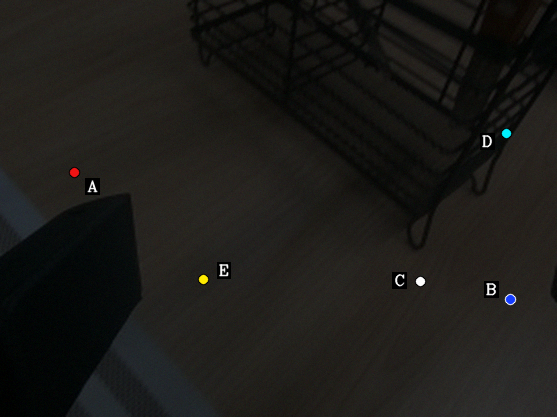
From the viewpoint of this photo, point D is 23.5 cm away.
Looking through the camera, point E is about 22.9 cm away.
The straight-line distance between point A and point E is 10.4 cm.
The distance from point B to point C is 4.9 cm.
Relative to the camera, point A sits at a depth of 26.4 cm.
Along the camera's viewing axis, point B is 23.0 cm out.
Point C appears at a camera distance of 23.4 cm.
